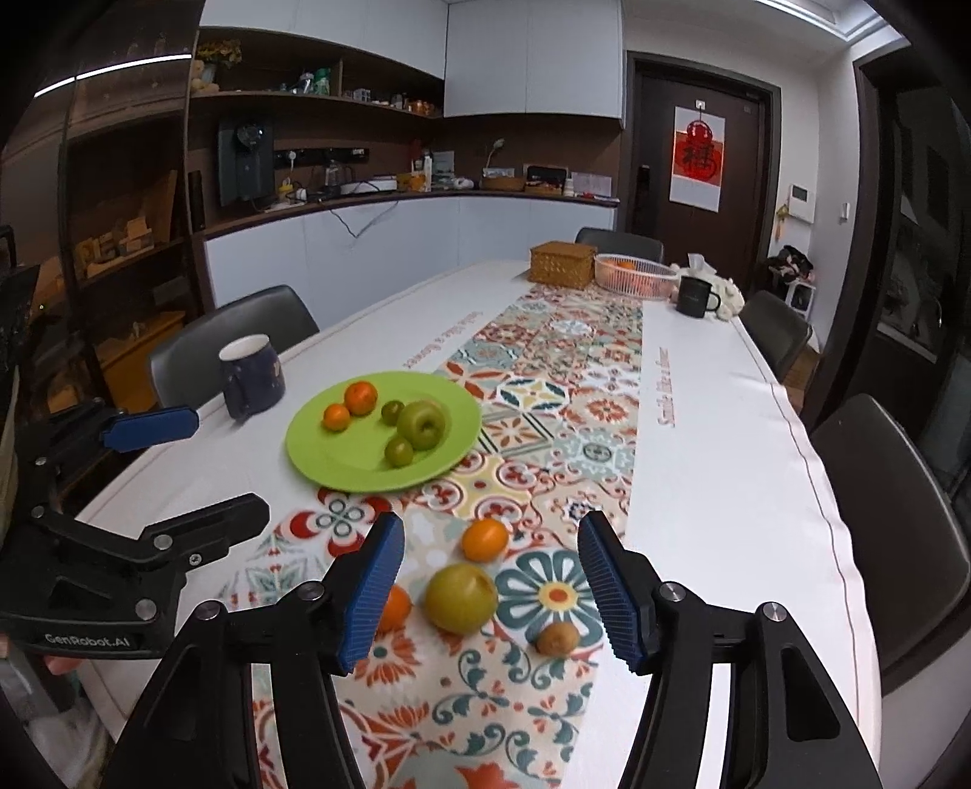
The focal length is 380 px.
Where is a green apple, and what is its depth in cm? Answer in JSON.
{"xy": [420, 423], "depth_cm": 36.0}
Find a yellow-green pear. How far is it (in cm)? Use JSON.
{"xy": [460, 598], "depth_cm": 21.0}
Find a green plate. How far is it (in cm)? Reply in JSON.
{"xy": [340, 468], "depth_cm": 34.6}
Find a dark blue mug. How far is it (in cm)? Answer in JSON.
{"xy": [252, 377], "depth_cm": 40.9}
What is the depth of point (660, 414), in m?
0.460
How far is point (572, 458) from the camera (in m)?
0.386
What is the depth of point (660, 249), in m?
1.240
